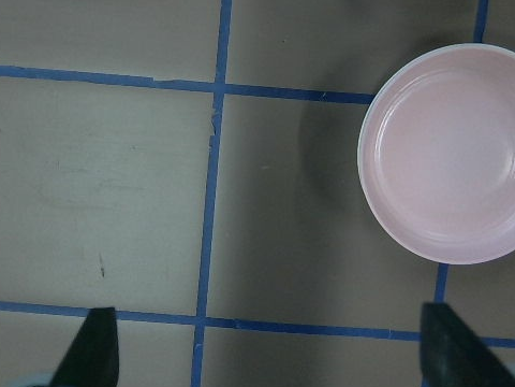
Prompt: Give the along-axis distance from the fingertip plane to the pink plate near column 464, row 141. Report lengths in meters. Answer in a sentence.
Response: The axial distance from the jaws to the pink plate is 0.332 meters.

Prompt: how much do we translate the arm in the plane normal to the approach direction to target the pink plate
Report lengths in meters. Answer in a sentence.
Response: To aim the arm at the pink plate, jog it 0.216 meters to the right and 0.017 meters up.

